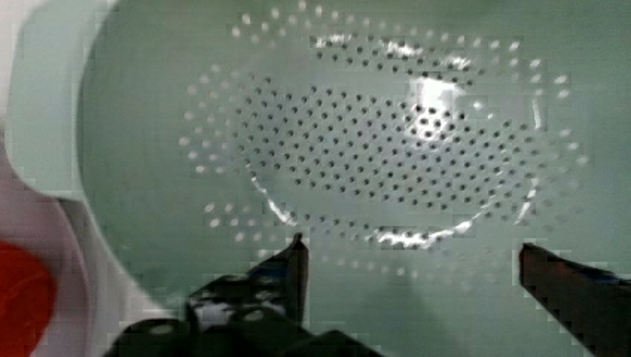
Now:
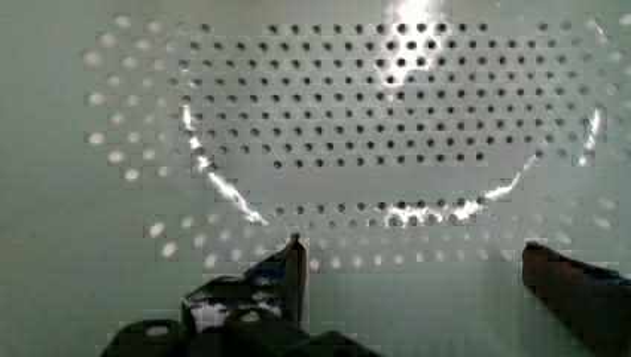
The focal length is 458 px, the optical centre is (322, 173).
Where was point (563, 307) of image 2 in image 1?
on the gripper
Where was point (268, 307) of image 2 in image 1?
on the gripper
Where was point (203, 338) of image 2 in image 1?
on the gripper
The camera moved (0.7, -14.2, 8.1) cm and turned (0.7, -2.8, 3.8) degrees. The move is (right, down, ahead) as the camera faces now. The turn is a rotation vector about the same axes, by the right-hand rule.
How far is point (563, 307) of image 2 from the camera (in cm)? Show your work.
Same point in image 1: it moves with the camera, so can't triangulate
Depth by eye: about 14.6 cm
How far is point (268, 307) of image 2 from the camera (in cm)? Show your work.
Same point in image 1: it moves with the camera, so can't triangulate
Depth by eye: about 10.8 cm
